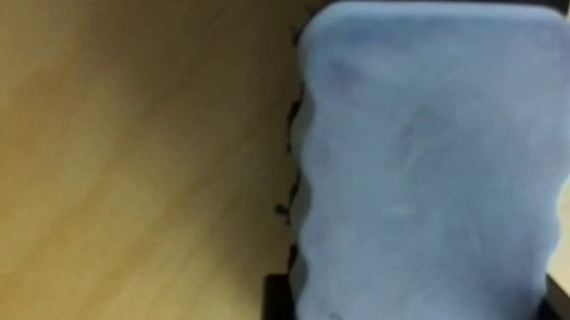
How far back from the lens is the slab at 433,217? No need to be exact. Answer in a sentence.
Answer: The camera sees the slab at 433,217 at a depth of 14 cm.
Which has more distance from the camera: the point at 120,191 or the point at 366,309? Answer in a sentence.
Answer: Given the point at 366,309 and the point at 120,191, the farther one from the lens is the point at 120,191.
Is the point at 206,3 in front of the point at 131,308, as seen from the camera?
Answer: yes
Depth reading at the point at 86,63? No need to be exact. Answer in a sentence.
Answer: The z-distance from the camera to the point at 86,63 is 18 cm.
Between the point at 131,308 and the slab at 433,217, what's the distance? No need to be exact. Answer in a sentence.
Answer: distance from the point at 131,308 to the slab at 433,217 is roughly 11 cm
